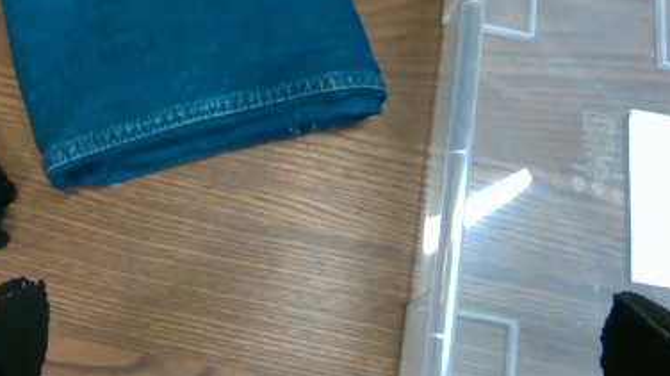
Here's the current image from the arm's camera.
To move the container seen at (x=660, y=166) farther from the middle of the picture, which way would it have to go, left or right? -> Right
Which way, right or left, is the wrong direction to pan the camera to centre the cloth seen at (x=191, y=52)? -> Right
